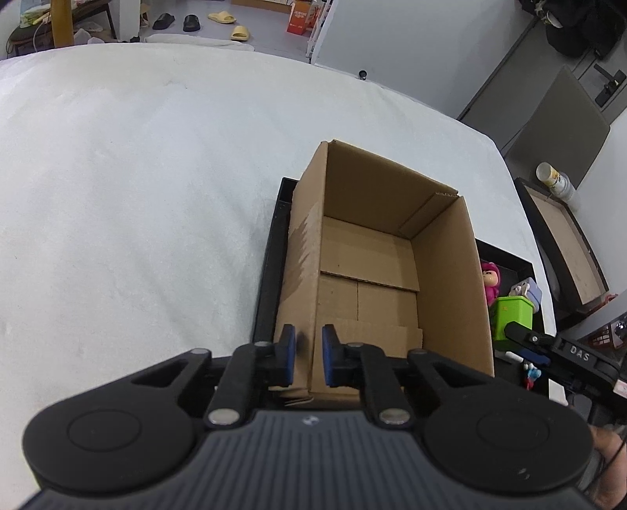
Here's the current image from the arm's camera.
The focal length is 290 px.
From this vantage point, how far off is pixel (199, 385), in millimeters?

80 mm.

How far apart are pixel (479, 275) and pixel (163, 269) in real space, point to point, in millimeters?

271 mm.

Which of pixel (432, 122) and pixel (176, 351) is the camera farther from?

Pixel (432, 122).

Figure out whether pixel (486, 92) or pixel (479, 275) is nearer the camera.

Pixel (479, 275).

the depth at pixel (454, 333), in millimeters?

225 mm.

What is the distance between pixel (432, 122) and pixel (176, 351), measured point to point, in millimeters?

583 mm.

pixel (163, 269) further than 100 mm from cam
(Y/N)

Y.

